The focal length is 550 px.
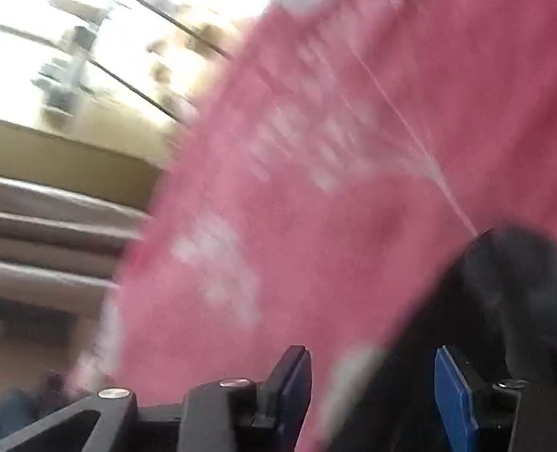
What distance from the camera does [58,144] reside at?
1724 mm

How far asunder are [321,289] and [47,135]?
162.8 cm

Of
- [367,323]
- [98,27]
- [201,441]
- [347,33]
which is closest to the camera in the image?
[201,441]

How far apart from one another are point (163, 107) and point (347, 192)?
188.5cm

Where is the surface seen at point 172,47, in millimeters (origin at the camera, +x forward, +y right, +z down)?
(2273, -471, -754)

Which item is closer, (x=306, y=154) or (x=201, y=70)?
(x=306, y=154)

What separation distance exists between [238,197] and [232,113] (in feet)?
0.279

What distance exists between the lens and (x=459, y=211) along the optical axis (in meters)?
0.254

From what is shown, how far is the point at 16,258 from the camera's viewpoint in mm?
1428

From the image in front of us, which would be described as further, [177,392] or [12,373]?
[12,373]

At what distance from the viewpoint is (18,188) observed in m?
1.470

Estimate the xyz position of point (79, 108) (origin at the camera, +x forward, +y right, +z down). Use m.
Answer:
(1.881, -0.728, -0.413)

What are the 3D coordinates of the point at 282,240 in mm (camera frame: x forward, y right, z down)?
(371, 3, 9)

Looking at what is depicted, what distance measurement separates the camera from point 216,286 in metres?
0.436

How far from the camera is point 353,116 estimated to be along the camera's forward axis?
1.089 feet

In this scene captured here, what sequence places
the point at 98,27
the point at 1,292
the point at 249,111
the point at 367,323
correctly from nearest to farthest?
the point at 367,323
the point at 249,111
the point at 1,292
the point at 98,27

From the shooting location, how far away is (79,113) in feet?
6.144

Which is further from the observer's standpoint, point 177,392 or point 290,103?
point 177,392

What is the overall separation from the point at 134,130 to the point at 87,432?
2.023m

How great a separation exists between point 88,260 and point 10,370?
41.4cm

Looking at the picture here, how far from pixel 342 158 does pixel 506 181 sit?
0.119 m

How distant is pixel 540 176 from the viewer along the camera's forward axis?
22.1cm

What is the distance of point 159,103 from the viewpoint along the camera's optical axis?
2.131m
